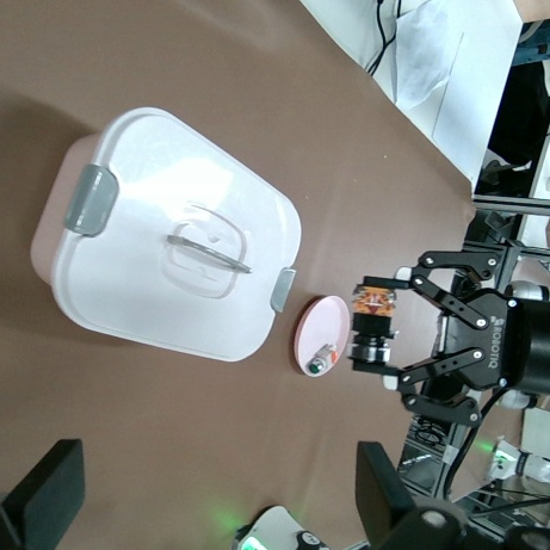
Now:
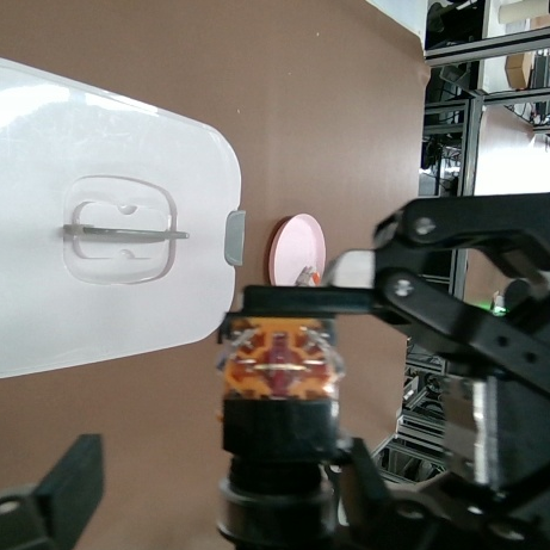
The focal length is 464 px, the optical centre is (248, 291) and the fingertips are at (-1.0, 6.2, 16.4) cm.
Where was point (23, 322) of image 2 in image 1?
[120, 294]
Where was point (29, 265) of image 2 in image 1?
[137, 254]
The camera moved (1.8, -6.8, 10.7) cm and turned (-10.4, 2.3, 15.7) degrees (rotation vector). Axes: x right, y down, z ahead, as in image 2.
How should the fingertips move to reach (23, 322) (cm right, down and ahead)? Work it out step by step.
Same point in image 1: (120, 294)
Lens distortion: small
Without the rotation = (120, 294) rotated by (10.4, -2.3, -15.7) degrees = (93, 248)
Disparity in y = 248 - 322 = -74 px
Pixels from centre = 248 - 291 = -43 px
Depth = (focal length * move down - pixels from centre * move ahead) / disparity = (464 * (-6.8) - (-43) * 10.7) / (-74) = (-3155.2 - (-460.1)) / (-74) = -2695.1 / (-74) = 36.4 cm
Right of the camera = (x - centre x) * depth / focal length = (23 - 248) * 36.4 / 464 = -17.7 cm
Down from the camera = (y - centre y) * depth / focal length = (322 - 291) * 36.4 / 464 = 2.4 cm
From the fingertips = (right, down, depth) - fingertips = (-17.7, 2.4, 36.4) - (-1.0, 6.2, 16.4) = (-16.7, -3.8, 20.0) cm
Would the fingertips close on that exact spot? no
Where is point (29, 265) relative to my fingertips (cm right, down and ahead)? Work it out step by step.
Same point in image 1: (137, 254)
Lens distortion: small
Without the rotation = (137, 254) rotated by (10.4, -2.3, -15.7) degrees = (96, 203)
Disparity in x = 96 - 29 = 67 px
Pixels from centre = 96 - 248 = -152 px
Depth = (focal length * move right - pixels from centre * move ahead) / disparity = (464 * 1.8 - (-152) * 10.7) / 67 = (835.2 - (-1626.4)) / 67 = 2461.6 / 67 = 36.7 cm
Right of the camera ≈ -17.5 cm
Down from the camera ≈ -2.1 cm
From the fingertips = (right, down, depth) - fingertips = (-17.5, -2.1, 36.7) - (-1.0, 6.2, 16.4) = (-16.5, -8.3, 20.3) cm
Would the fingertips close on that exact spot? no
